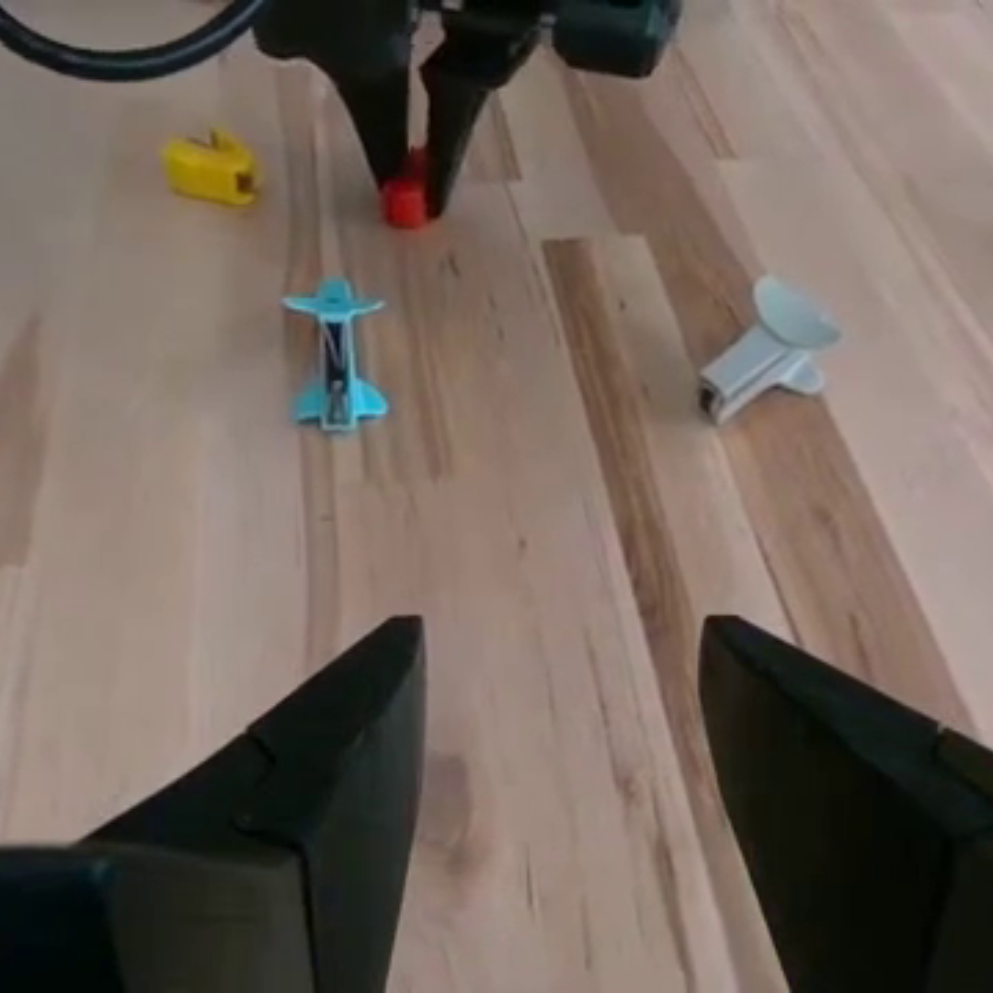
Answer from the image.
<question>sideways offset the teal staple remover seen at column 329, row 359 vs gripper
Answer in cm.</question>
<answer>Around 6.9 cm left.</answer>
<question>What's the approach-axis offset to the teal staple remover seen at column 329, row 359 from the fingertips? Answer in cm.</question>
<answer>I'd say 21.1 cm.</answer>
